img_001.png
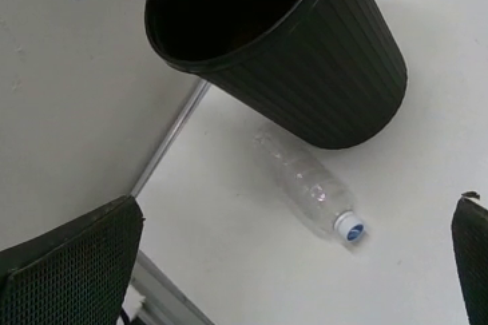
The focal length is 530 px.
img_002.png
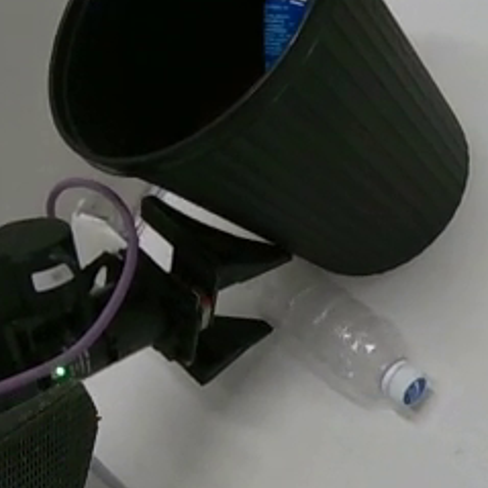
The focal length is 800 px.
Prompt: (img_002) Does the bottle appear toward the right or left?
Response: right

